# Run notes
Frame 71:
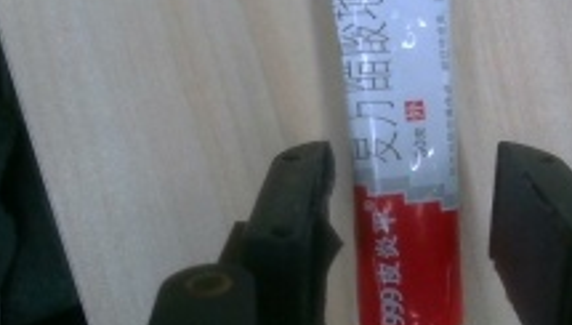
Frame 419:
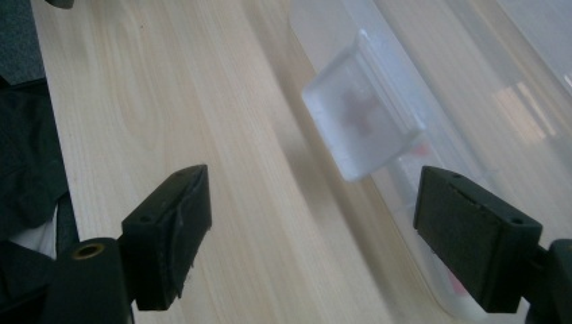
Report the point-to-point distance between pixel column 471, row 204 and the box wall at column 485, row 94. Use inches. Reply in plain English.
Close to 9in.
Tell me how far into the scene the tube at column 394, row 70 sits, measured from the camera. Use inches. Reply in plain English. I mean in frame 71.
It's about 4in away.
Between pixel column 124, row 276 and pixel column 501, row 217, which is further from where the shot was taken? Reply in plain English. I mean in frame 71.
Pixel column 124, row 276 is further.
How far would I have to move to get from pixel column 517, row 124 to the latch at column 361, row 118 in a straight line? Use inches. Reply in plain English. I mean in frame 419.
Roughly 7in in a straight line.
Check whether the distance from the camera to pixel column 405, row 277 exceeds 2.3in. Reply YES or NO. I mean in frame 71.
YES
